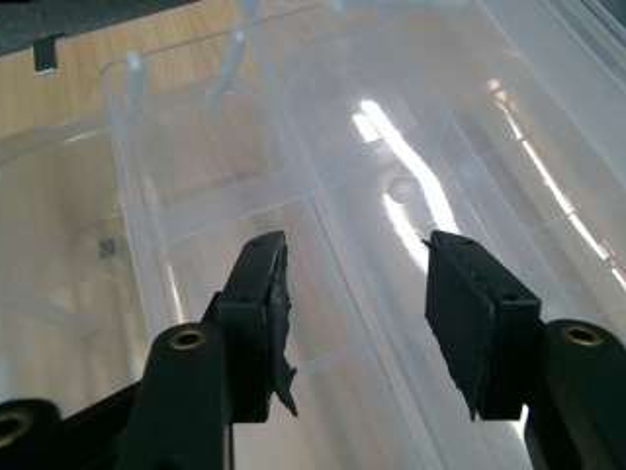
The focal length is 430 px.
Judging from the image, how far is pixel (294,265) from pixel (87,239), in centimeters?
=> 17.3 centimeters
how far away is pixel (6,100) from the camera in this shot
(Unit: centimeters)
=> 41.8 centimeters
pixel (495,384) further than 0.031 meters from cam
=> yes
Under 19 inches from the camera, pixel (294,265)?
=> yes
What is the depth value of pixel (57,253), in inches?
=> 13.1 inches
